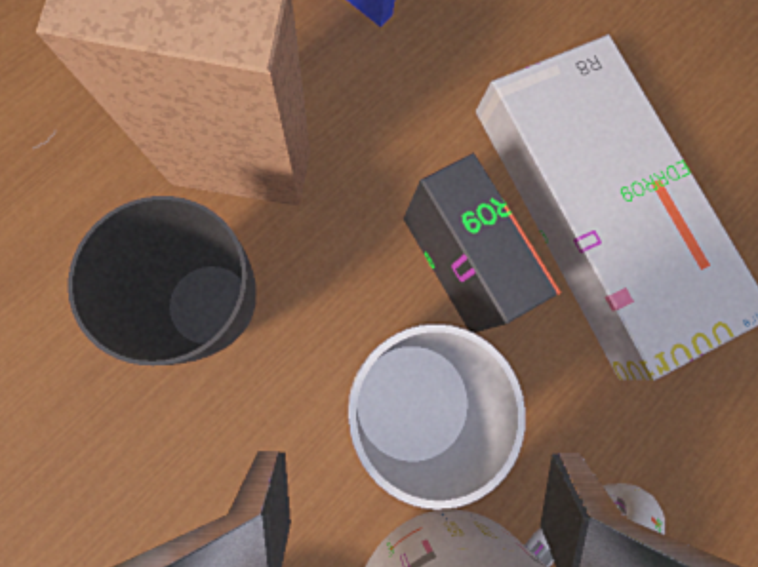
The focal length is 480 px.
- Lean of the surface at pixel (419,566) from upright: 0°
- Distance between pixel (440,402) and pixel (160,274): 12 cm
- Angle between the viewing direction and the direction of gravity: 11°
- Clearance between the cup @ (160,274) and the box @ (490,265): 6 cm
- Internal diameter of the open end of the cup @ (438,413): 5 cm
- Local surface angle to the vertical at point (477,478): 1°
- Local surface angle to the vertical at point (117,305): 6°
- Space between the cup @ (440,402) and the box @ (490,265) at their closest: 1 cm
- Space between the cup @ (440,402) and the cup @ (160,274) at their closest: 4 cm
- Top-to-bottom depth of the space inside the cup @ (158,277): 6 cm
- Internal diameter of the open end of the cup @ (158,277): 5 cm
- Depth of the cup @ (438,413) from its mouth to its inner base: 5 cm
